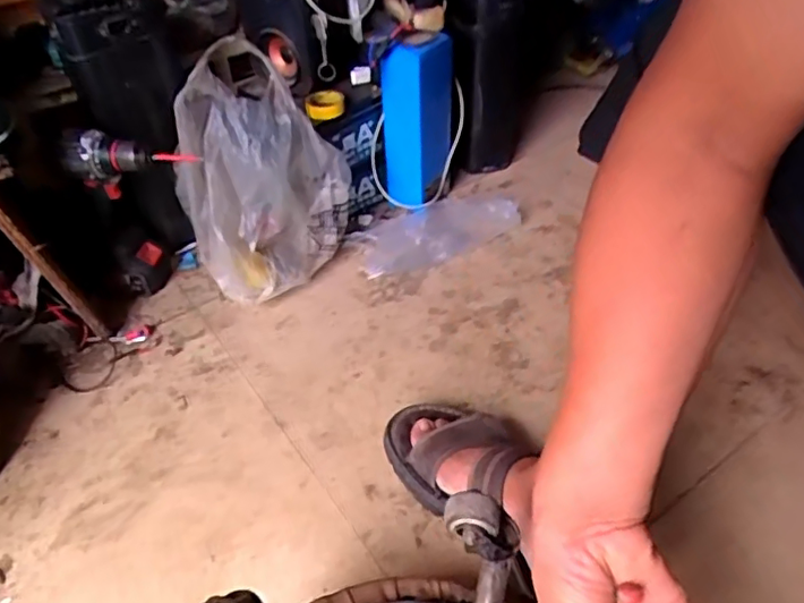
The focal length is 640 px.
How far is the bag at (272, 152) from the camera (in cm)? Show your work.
Edges: (241, 34), (241, 303)
Physical size ~ 36.6 cm
Apparent size = 303 - 34 = 269 px
Depth = focal length * physical size / apparent size = 640 * 36.6 / 269 = 87.1 cm
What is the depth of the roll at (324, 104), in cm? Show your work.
Edges: (304, 105), (345, 105)
Physical size ~ 5.8 cm
Apparent size = 345 - 304 = 41 px
Depth = focal length * physical size / apparent size = 640 * 5.8 / 41 = 90.5 cm
